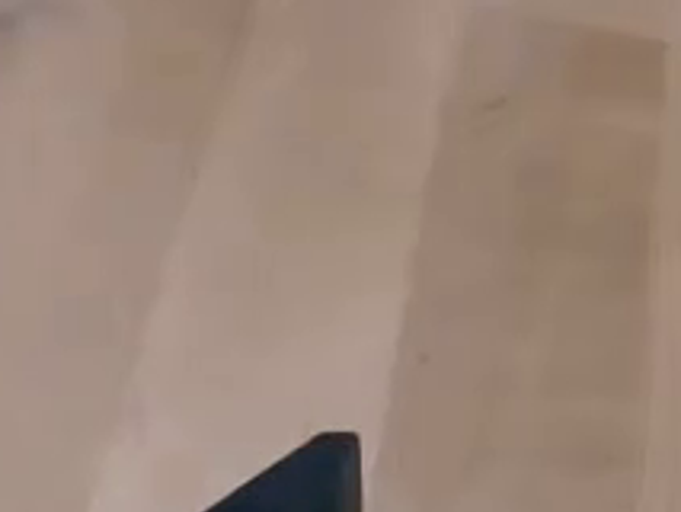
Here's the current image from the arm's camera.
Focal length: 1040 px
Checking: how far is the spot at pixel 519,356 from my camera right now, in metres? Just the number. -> 0.195
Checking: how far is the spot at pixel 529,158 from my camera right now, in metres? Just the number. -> 0.219
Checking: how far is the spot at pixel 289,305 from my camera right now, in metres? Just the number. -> 0.201
